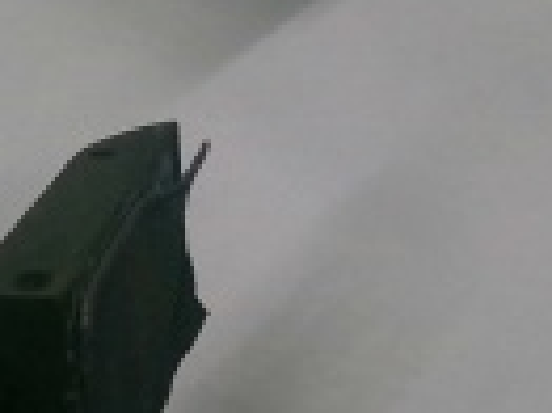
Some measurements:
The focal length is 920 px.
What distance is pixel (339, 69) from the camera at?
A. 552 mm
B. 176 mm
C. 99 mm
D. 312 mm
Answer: B. 176 mm
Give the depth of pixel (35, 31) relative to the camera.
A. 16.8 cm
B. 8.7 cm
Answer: A. 16.8 cm
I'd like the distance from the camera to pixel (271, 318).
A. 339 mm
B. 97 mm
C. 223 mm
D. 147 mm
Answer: D. 147 mm
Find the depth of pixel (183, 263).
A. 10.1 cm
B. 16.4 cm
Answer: A. 10.1 cm
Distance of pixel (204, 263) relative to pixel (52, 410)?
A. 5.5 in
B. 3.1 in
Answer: B. 3.1 in
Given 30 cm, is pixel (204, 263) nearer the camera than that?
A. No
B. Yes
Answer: B. Yes
